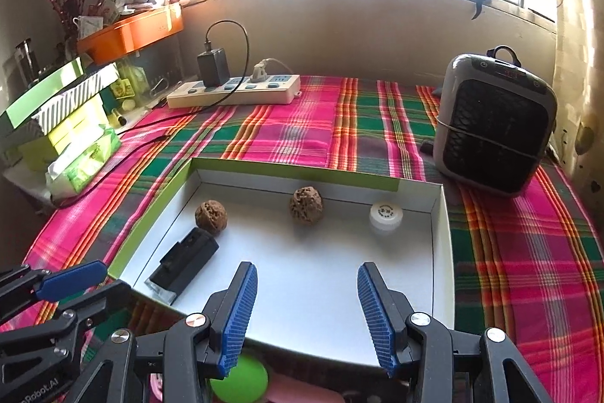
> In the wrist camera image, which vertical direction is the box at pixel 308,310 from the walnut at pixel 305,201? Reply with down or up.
Down
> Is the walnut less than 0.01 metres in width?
No
